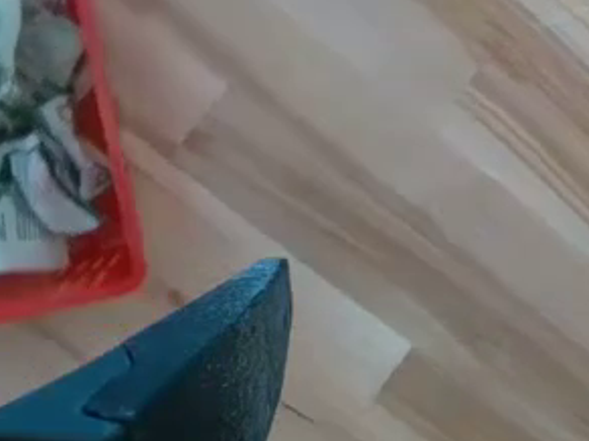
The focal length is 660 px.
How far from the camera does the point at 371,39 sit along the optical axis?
12.27 inches

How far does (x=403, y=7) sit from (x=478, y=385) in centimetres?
18.9

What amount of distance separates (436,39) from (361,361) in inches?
6.29

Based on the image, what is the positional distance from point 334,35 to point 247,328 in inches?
9.70

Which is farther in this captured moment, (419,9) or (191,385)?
(419,9)

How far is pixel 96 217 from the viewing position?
0.292 m

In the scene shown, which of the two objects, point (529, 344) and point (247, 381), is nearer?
point (247, 381)

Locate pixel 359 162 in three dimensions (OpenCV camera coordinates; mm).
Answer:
(32, -28, 315)

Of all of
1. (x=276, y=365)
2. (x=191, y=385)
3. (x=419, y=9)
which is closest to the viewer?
(x=191, y=385)

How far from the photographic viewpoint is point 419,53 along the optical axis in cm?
31.2

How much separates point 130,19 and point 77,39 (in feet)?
0.116

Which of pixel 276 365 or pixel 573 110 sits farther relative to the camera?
pixel 573 110

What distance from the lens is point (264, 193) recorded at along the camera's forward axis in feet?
1.039

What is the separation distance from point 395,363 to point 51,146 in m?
0.180

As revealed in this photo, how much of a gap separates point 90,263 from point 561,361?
0.736 ft

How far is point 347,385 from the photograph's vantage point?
0.321 meters

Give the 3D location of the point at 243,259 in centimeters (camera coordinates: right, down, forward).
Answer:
(-2.2, 1.8, 31.9)

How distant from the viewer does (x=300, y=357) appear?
321 mm

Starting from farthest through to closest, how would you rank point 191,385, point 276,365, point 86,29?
point 86,29 > point 276,365 > point 191,385

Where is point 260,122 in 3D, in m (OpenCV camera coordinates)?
(-0.015, -0.046, 0.315)

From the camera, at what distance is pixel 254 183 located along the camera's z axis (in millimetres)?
316

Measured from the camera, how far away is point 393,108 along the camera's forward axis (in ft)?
1.028

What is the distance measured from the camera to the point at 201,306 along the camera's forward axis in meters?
0.092
